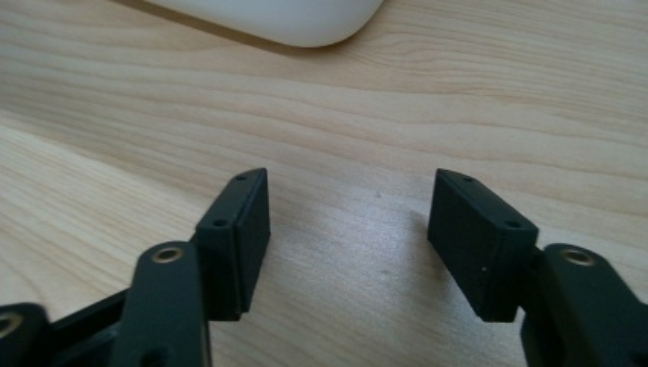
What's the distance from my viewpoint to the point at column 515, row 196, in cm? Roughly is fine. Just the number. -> 12
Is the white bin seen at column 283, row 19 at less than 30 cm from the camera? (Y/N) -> Y.
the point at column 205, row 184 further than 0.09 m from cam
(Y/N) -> Y.
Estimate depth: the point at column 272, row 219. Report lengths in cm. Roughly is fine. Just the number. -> 11
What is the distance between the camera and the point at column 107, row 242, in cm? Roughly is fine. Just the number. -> 11
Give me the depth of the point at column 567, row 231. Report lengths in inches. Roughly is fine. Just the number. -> 4
